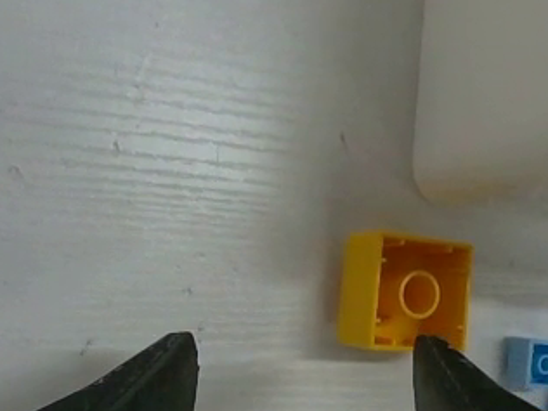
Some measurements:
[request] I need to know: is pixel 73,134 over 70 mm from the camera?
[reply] Yes.
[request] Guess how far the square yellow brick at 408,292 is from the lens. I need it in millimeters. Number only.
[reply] 183
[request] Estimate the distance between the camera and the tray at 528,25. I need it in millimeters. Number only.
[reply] 154
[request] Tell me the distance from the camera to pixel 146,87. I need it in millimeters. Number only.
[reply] 181
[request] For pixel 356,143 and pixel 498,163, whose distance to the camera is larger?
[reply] pixel 356,143
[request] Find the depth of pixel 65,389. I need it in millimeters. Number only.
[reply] 166
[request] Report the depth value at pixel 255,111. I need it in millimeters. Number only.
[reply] 192
